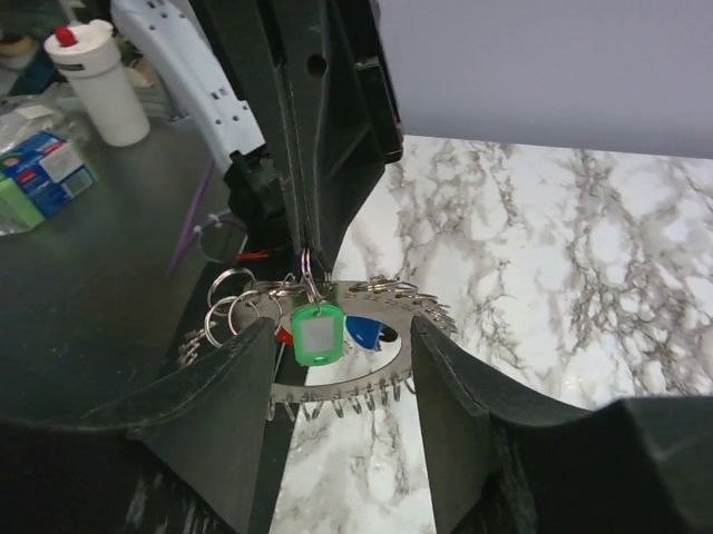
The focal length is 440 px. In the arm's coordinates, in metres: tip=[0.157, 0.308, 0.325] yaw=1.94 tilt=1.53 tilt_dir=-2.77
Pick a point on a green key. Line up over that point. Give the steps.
Green key: at (318, 323)
Going straight down, the gripper lands at: (349, 502)
Error right in the image: about -0.010 m
Error up in the image: about 0.017 m
Image right, in the arm's axes = (cos(yaw), sin(yaw)) = (cos(1.94), sin(1.94)) = (-0.361, 0.933)
Image up, in the arm's axes = (-sin(yaw), cos(yaw)) = (-0.933, -0.361)
Move = error right * image right + error up * image up = -0.010 * (-0.361, 0.933) + 0.017 * (-0.933, -0.361) = (-0.012, -0.015) m
Target = tip + move = (0.157, 0.308) + (-0.012, -0.015) = (0.145, 0.293) m
Length of the move = sqrt((-0.012)^2 + (-0.015)^2) = 0.019 m
Already lined up (within 0.02 m)? 0.019 < 0.02, so yes
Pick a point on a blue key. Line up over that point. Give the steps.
Blue key: at (364, 330)
Going straight down, the gripper lands at: (349, 502)
Error right in the image: about 0.010 m
Error up in the image: about 0.031 m
Image right, in the arm's axes = (cos(yaw), sin(yaw)) = (cos(1.94), sin(1.94)) = (-0.361, 0.933)
Image up, in the arm's axes = (-sin(yaw), cos(yaw)) = (-0.933, -0.361)
Move = error right * image right + error up * image up = 0.010 * (-0.361, 0.933) + 0.031 * (-0.933, -0.361) = (-0.033, -0.002) m
Target = tip + move = (0.157, 0.308) + (-0.033, -0.002) = (0.124, 0.306) m
Length of the move = sqrt((-0.033)^2 + (-0.002)^2) = 0.033 m
Already lined up (within 0.02 m)? 0.033 >= 0.02, so no
